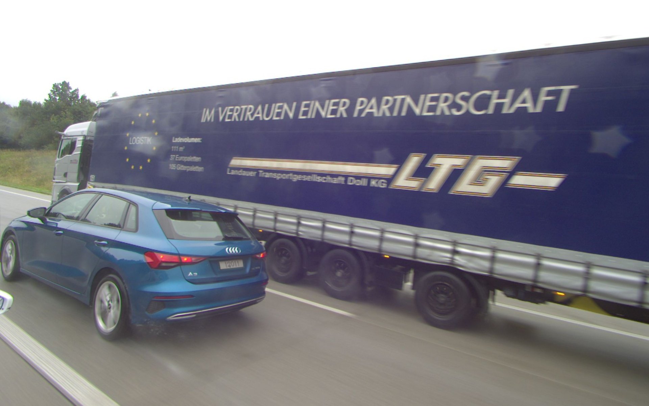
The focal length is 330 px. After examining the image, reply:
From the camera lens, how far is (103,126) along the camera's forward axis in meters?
11.0

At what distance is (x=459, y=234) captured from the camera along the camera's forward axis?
4896 mm

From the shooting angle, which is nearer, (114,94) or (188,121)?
(188,121)

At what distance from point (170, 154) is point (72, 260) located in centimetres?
561

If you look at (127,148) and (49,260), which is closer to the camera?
(49,260)

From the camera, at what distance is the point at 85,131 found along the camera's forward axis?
11354 millimetres

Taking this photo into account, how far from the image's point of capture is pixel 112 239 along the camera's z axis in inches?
132

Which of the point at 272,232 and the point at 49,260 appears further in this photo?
the point at 49,260

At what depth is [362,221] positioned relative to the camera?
5.74 m

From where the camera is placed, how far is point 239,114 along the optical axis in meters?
7.49

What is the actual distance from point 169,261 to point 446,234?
12.5ft

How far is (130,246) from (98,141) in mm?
9851

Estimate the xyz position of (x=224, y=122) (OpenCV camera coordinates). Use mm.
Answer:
(-2353, -2006, 7765)

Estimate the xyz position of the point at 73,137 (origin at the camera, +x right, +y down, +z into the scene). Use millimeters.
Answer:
(-8889, -2513, 11734)

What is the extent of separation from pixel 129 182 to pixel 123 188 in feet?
0.86

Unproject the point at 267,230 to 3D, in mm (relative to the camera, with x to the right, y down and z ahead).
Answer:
(-491, 152, 2809)

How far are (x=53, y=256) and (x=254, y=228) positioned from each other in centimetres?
281

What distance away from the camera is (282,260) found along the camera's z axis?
2.73 meters

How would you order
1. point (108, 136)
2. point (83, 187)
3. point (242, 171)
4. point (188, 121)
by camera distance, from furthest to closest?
point (108, 136), point (83, 187), point (188, 121), point (242, 171)

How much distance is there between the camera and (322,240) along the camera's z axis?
3537 millimetres

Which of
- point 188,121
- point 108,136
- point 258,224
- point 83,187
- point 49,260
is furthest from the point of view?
point 108,136

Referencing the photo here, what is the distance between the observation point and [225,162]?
770 centimetres

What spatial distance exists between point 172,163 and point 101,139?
439 centimetres
